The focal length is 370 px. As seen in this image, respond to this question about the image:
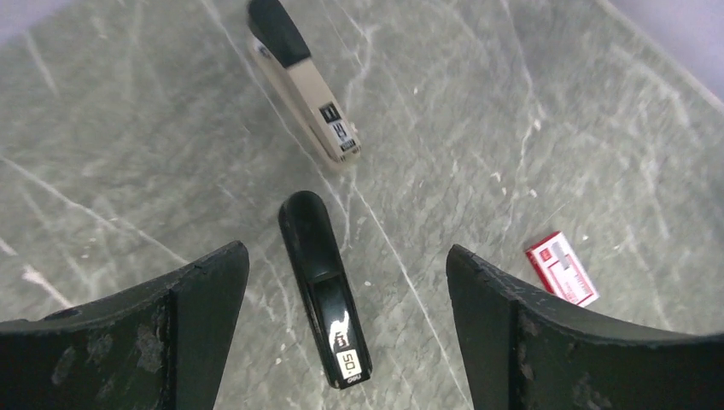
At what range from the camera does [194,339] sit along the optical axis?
0.101 metres

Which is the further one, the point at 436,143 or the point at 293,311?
the point at 436,143

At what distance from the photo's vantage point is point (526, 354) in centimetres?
7.9

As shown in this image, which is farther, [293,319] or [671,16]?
[671,16]

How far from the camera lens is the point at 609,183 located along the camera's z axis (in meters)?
0.381

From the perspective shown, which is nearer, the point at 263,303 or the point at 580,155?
the point at 263,303

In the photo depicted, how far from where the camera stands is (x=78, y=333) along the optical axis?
61 mm

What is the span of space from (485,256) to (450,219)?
46 millimetres

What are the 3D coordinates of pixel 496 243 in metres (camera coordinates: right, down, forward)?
(0.126, 0.033, 0.343)

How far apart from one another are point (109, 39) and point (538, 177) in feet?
1.365

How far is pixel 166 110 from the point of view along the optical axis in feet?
1.029

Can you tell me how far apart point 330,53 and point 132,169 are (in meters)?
0.204

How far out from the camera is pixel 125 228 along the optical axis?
0.288 meters

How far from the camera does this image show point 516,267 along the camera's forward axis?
0.341 meters

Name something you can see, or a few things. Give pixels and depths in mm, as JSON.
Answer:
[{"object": "stapler", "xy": [325, 301], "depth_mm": 258}]

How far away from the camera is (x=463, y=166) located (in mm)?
354

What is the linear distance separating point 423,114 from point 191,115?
211 mm

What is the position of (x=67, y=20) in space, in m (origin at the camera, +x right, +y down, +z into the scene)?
(-0.254, -0.161, 0.314)
